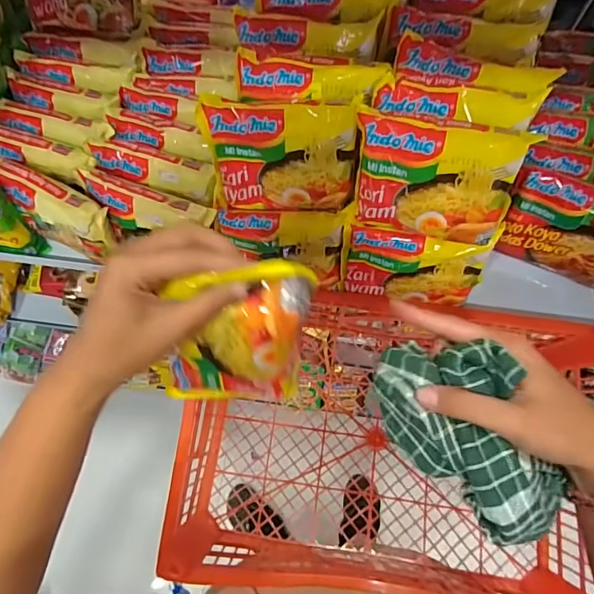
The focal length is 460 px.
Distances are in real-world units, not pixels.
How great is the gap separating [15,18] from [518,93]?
505mm

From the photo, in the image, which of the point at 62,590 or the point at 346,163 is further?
the point at 62,590

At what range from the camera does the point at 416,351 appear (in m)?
0.31

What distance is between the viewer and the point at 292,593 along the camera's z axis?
396 mm

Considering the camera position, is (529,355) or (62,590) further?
(62,590)

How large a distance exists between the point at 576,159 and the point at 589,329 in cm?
16.3

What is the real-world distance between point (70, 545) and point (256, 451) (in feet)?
3.11

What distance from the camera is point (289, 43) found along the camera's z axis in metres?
0.40

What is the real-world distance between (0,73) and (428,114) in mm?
427

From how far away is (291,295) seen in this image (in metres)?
0.28

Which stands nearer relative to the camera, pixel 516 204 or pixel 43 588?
pixel 516 204

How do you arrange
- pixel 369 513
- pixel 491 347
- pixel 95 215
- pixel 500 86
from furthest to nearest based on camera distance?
1. pixel 369 513
2. pixel 95 215
3. pixel 500 86
4. pixel 491 347

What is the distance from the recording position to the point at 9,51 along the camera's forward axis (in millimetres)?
473

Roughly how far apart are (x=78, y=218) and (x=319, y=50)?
0.870 ft

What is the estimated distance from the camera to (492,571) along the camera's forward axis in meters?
0.53

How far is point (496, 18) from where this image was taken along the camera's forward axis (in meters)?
0.40

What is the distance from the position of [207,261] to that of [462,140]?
0.21 m

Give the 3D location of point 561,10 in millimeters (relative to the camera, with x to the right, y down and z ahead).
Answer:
(305, -332, 532)

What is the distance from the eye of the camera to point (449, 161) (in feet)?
1.15

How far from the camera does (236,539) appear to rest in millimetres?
527

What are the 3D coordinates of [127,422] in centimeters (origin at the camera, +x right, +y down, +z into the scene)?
(-47.8, 35.3, 131.1)

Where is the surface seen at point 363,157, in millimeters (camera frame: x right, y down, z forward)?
(53, -112, 370)

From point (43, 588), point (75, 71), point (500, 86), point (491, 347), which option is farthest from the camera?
point (43, 588)
